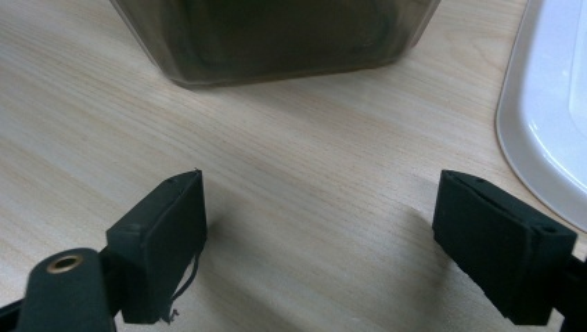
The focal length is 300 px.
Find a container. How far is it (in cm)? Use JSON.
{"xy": [216, 42], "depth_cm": 11.2}
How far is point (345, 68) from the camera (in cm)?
13.9
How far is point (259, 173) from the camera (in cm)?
11.5
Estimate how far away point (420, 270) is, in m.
0.097
